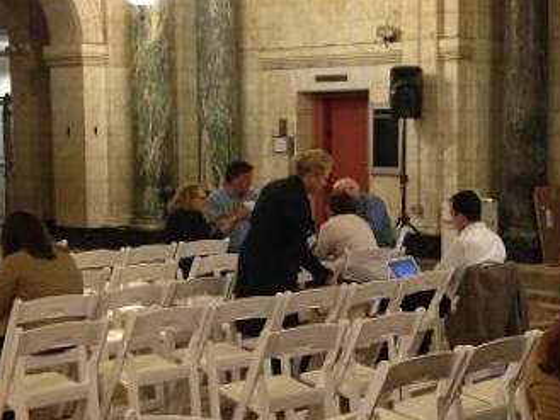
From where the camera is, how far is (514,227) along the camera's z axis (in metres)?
12.5

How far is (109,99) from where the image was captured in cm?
1443

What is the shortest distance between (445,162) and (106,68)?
4.22 meters

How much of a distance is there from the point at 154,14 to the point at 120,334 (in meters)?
8.10

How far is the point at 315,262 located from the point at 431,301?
0.70 m

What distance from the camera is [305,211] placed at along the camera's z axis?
6603 millimetres

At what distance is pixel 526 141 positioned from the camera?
12.4 metres

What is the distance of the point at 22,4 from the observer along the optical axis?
52.1ft

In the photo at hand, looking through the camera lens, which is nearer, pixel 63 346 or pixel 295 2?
pixel 63 346

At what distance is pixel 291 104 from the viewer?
1458 centimetres

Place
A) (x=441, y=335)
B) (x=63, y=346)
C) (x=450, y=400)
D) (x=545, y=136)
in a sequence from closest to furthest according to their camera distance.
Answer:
(x=450, y=400) < (x=63, y=346) < (x=441, y=335) < (x=545, y=136)

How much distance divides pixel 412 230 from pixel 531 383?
30.1 feet

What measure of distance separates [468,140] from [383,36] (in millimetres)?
1543

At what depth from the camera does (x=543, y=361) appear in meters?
3.23

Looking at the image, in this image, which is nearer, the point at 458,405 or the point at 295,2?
the point at 458,405

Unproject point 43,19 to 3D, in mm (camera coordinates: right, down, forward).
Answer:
(-3023, -2450, 15874)

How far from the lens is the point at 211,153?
14.5 meters

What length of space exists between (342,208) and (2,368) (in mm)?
3063

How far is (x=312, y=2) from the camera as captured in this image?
46.8 ft

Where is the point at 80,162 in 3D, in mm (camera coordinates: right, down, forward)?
(-2330, -557, 14430)

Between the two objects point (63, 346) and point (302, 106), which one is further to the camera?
point (302, 106)

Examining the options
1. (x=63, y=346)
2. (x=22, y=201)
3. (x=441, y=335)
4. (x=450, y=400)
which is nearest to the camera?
(x=450, y=400)

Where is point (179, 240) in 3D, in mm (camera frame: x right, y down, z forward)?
(-729, 226, 8866)
